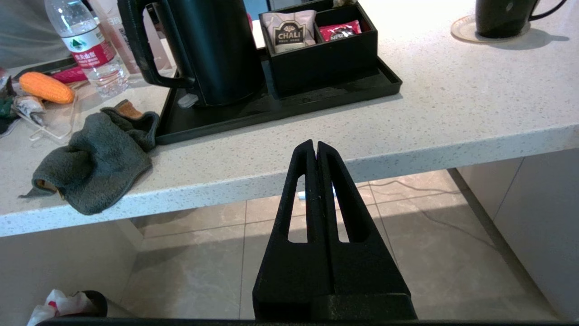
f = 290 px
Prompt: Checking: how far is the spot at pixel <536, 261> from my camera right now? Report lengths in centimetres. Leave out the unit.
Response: 94

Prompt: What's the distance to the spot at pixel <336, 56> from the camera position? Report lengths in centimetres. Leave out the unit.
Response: 45

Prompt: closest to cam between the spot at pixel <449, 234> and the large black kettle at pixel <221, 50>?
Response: large black kettle at pixel <221, 50>

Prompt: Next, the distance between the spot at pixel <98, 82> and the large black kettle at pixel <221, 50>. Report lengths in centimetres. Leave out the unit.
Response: 30

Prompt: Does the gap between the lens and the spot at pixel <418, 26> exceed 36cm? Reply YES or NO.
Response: YES

